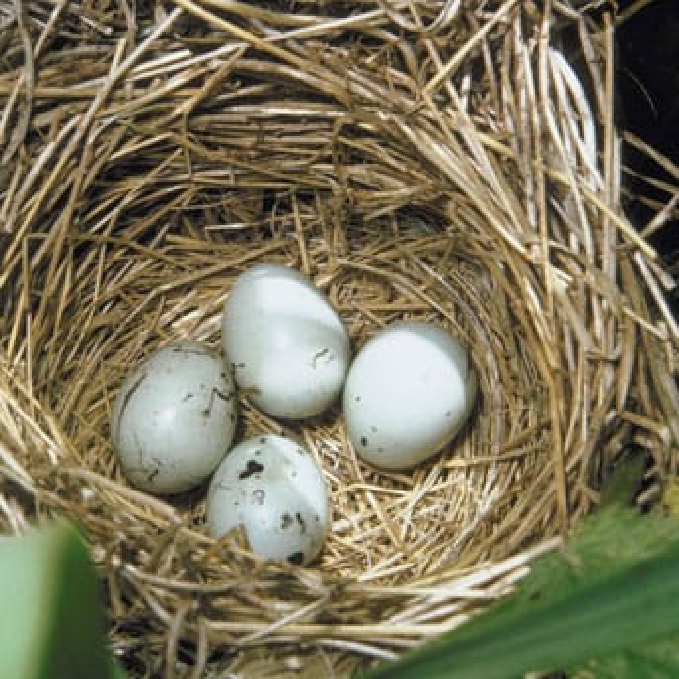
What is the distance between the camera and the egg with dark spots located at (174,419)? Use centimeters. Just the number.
30.0
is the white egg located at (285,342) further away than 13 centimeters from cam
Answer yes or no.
yes
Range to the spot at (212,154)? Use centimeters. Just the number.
30.2
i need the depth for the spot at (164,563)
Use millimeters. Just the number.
263
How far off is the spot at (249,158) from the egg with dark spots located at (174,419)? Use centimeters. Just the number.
4.3
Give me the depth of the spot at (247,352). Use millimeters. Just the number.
310
